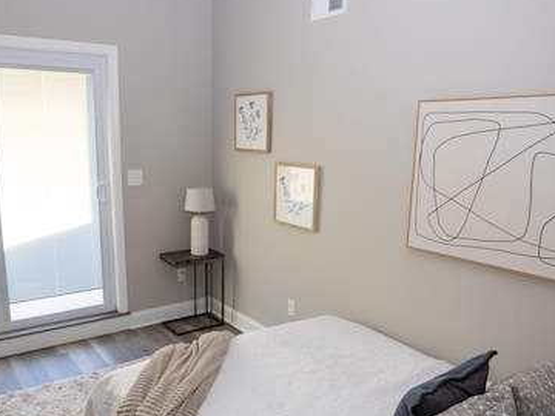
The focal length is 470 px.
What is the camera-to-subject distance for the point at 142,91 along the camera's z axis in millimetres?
3654

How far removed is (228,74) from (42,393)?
2683 millimetres

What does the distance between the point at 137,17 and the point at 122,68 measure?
15.7 inches

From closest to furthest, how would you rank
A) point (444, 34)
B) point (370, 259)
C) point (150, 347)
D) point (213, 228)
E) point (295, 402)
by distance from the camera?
point (295, 402), point (444, 34), point (370, 259), point (150, 347), point (213, 228)

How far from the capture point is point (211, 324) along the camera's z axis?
13.0 ft

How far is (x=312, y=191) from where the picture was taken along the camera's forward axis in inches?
123

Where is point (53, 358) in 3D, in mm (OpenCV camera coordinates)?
(-1660, 1110, 3241)

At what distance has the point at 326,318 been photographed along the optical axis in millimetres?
2861

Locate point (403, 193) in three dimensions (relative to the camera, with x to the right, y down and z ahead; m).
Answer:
(0.66, -0.07, 2.60)

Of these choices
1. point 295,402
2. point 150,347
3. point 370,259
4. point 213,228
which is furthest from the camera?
point 213,228

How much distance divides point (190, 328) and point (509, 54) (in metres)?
2.94

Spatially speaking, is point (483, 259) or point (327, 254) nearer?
point (483, 259)

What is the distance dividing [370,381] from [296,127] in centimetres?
174

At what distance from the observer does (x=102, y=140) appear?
3587mm

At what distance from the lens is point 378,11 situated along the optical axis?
265cm

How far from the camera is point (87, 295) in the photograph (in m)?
3.71

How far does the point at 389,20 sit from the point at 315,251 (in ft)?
4.73

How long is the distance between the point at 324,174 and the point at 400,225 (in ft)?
2.11

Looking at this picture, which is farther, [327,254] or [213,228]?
[213,228]

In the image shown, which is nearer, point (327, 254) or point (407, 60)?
point (407, 60)

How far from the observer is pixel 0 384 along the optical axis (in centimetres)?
285

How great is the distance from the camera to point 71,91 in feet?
11.3

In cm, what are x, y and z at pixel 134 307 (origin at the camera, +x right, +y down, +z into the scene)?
(-122, 85, 383)
